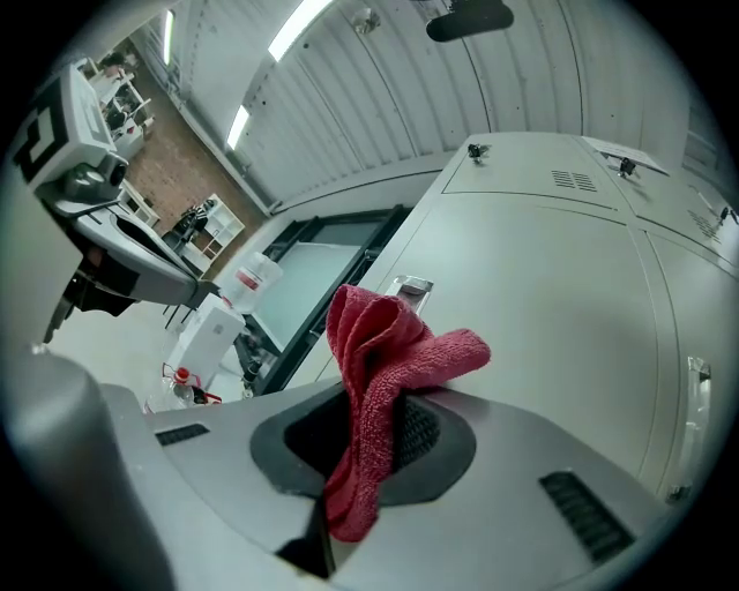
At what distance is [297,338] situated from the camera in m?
1.194

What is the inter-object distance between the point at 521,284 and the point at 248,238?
4783 millimetres

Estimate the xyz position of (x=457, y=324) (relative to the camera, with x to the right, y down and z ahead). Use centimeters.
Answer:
(6.9, 2.7, 12.5)

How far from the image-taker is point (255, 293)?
1.152m

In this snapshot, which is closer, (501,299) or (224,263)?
(501,299)

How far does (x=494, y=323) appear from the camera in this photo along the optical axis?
0.111 meters

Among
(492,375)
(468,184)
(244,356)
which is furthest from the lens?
(244,356)

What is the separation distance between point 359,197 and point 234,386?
2325 mm

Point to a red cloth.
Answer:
[375, 357]

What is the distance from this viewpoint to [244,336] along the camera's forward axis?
204.8 cm

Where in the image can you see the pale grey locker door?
[543, 300]

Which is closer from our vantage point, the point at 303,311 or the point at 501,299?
the point at 501,299

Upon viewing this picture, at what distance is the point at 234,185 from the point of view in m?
3.028

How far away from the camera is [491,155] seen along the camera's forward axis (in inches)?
10.57

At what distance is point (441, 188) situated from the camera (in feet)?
0.852

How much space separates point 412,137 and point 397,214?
0.769m

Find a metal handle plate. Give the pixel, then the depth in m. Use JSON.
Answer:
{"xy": [405, 289], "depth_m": 0.168}

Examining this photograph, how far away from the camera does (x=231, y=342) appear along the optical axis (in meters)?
1.065

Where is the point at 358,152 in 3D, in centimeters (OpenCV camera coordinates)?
(-12.1, -162.5, 173.1)

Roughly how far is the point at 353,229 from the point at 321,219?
0.998 metres
